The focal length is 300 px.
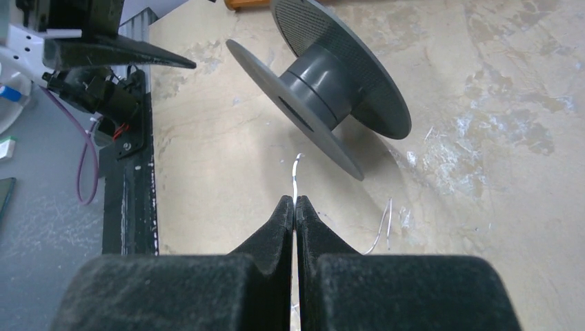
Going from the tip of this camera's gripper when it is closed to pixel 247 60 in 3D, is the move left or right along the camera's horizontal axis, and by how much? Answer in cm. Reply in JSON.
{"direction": "left", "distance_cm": 4.1}

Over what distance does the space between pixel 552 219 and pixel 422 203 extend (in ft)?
0.393

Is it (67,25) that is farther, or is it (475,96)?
(475,96)

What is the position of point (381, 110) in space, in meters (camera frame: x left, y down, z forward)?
(-0.081, -0.058, 0.292)

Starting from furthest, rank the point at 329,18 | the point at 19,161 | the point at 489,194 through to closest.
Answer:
the point at 19,161 → the point at 489,194 → the point at 329,18

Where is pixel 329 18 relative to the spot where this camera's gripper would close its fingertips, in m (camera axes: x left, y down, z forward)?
(-0.025, -0.131, 0.077)

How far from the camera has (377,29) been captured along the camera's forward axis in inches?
17.51

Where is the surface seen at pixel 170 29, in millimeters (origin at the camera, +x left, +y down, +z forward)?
(281, -312, 656)

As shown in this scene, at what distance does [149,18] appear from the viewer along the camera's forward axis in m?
0.709

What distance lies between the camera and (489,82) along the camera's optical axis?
35.7 cm

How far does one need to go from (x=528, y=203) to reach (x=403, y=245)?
0.132 meters

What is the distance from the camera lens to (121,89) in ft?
1.797

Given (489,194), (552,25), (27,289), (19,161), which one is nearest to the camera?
(489,194)

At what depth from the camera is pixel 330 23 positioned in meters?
0.232

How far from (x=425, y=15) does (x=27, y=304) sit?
801 millimetres

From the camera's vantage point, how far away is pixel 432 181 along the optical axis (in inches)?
13.54

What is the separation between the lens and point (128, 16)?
0.719 m

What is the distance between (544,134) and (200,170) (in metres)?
0.454

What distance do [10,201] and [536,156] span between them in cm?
94.6

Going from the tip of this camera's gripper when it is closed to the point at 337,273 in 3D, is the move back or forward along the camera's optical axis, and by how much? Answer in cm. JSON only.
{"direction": "back", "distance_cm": 11.6}

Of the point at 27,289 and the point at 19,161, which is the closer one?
the point at 27,289

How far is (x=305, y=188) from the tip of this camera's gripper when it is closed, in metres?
0.252

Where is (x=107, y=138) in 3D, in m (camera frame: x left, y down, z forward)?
(0.371, -0.063, 0.580)

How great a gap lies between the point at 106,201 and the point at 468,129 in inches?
22.84

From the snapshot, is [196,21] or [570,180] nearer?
[570,180]

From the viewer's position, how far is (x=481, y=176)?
1.072 ft

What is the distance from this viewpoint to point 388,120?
29.8cm
